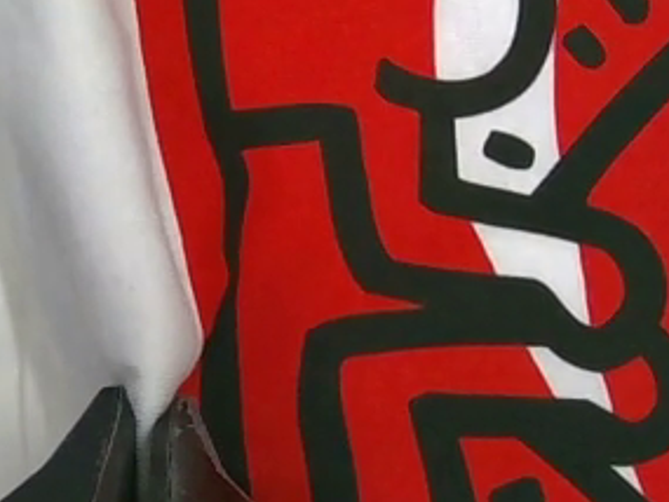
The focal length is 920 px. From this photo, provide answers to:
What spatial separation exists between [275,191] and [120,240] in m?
0.035

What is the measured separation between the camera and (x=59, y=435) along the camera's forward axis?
16.2cm

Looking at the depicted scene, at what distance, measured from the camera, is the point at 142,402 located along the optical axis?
0.131 m

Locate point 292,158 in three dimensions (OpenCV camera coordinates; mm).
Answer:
(-8, -16, 160)

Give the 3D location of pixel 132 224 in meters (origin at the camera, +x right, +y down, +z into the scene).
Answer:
(-0.030, -0.004, 0.134)

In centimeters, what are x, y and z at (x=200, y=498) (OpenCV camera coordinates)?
(-1.4, 2.7, 9.7)

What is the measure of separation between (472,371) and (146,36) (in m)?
0.080

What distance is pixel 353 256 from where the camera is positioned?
6.34 inches

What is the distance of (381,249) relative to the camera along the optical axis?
0.533ft

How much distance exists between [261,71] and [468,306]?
0.178 ft

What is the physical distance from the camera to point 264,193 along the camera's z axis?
15.8 cm

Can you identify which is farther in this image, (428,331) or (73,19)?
(428,331)

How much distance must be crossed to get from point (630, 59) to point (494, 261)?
4.8 centimetres

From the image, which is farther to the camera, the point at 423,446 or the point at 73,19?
the point at 423,446

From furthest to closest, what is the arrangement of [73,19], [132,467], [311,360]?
[311,360] → [73,19] → [132,467]

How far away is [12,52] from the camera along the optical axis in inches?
5.29

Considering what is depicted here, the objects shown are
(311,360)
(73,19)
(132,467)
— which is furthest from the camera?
(311,360)

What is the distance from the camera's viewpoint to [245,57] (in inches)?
6.22

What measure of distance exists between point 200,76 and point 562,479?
0.301ft

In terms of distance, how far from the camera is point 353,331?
0.520 ft

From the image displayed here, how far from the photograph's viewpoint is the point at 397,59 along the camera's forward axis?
167mm

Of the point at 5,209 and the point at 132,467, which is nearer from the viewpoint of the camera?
the point at 132,467

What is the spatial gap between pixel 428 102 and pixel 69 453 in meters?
0.092
